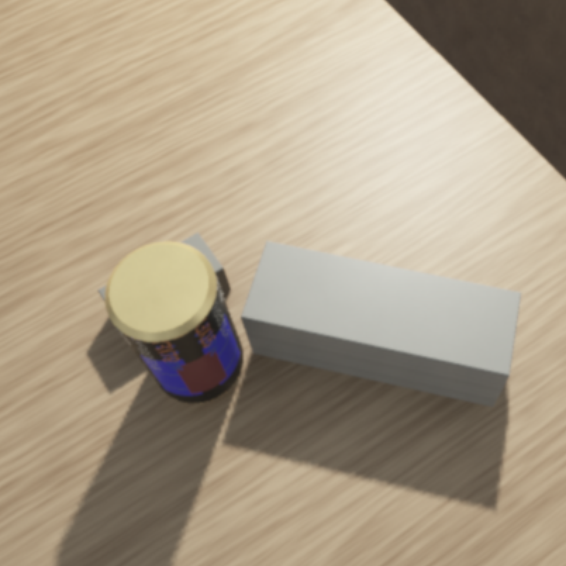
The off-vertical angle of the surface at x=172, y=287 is 90 degrees.
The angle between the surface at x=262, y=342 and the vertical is 0 degrees.
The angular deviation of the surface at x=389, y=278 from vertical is 90 degrees.
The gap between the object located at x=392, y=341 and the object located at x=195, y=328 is 0.6 centimeters.
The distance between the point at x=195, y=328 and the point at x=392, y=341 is 12.8 centimeters.
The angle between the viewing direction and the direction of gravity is 28 degrees.
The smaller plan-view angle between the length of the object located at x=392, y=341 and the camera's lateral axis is 16 degrees.
